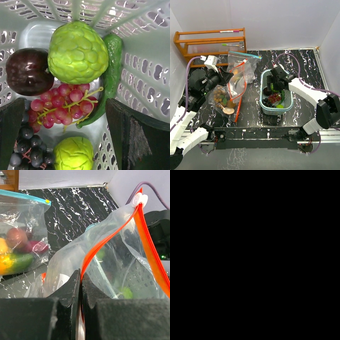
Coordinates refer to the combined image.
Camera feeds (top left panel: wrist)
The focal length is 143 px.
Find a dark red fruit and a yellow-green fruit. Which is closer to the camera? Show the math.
Dark red fruit: pixel (28, 71), depth: about 16.6 cm
Yellow-green fruit: pixel (74, 153), depth: about 21.0 cm
Compare the depths: 16.6 < 21.0
Answer: dark red fruit
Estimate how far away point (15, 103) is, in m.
0.12
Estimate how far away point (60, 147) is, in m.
0.22
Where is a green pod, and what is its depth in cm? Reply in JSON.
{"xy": [111, 74], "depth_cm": 19.6}
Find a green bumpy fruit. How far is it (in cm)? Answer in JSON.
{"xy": [78, 56], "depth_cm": 14.2}
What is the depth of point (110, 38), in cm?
17.9
